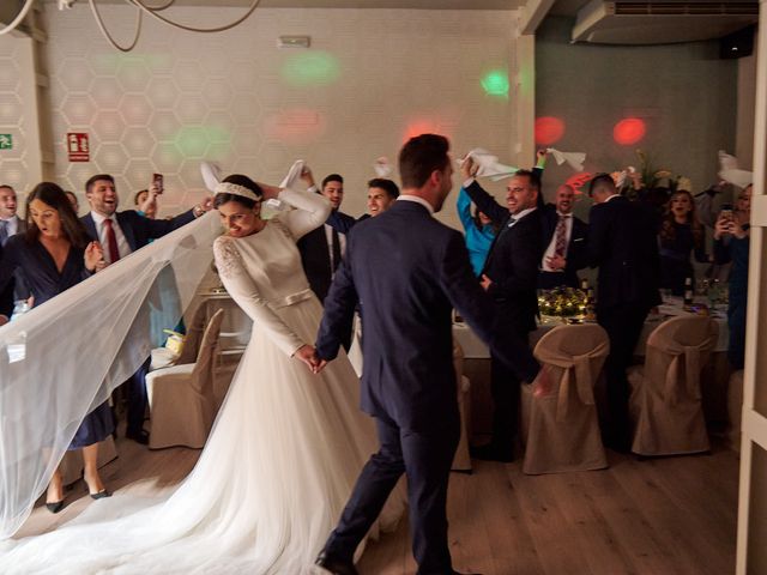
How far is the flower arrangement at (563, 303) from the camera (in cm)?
412.5
